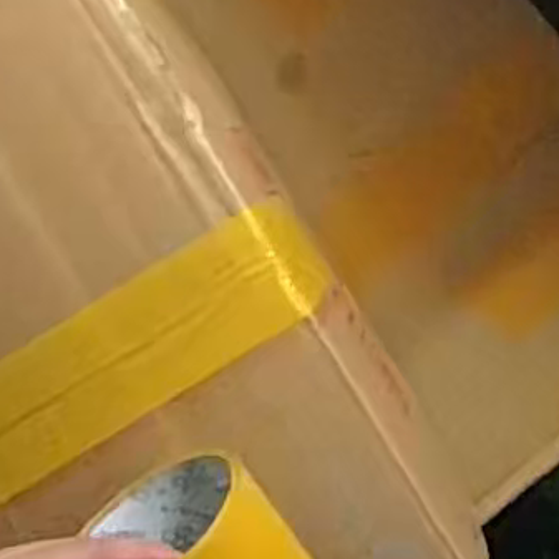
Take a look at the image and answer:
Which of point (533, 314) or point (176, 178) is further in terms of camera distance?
point (533, 314)

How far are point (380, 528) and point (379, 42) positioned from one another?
1.067 ft

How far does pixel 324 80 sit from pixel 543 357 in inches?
9.11

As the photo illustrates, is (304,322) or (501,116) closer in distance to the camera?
(304,322)

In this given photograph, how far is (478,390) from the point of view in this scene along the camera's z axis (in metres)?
0.690

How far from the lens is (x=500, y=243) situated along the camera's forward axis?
681 millimetres

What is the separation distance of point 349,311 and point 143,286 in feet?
0.505

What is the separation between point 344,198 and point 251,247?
0.218 meters

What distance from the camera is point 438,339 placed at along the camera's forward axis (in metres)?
0.689

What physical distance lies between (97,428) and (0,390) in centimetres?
4.7

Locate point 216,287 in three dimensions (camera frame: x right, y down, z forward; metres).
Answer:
(-0.028, 0.004, 0.469)

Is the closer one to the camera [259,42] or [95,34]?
[95,34]

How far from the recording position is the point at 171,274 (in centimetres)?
46.8

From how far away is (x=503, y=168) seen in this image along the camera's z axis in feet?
2.206

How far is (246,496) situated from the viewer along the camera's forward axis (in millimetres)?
399

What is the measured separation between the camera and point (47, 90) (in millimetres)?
460

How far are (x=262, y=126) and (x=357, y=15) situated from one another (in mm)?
92

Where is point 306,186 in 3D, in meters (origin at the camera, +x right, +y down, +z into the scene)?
(0.017, -0.060, 0.675)

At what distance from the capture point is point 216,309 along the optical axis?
470 millimetres

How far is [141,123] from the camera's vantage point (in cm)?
46.2

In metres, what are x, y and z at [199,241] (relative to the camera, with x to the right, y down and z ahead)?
(-0.035, -0.017, 0.466)
